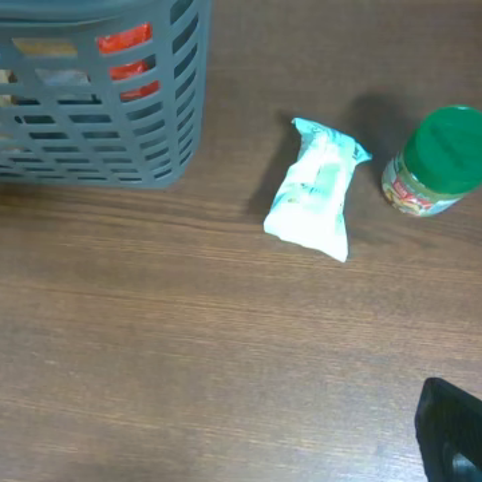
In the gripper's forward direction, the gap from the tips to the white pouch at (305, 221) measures 27.1 cm.
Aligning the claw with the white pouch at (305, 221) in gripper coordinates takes 8.6 cm to the right and 6.8 cm down.
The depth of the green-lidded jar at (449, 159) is 32.8 cm.
